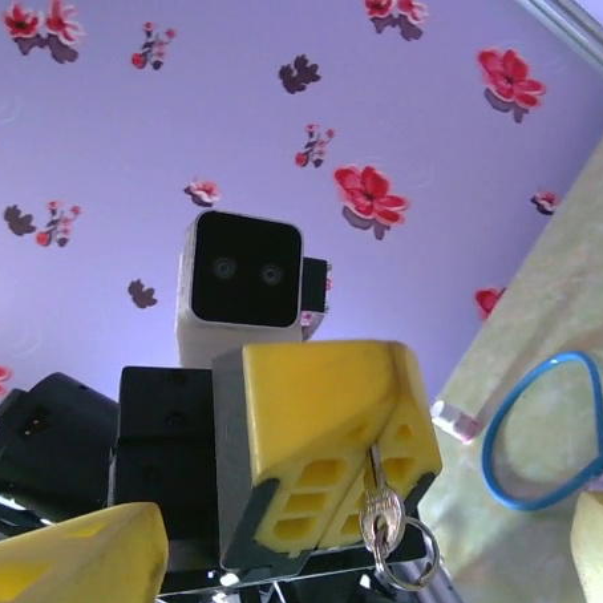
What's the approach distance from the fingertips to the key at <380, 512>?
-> 1.8 centimeters
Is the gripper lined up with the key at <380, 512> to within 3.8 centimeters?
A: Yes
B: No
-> A
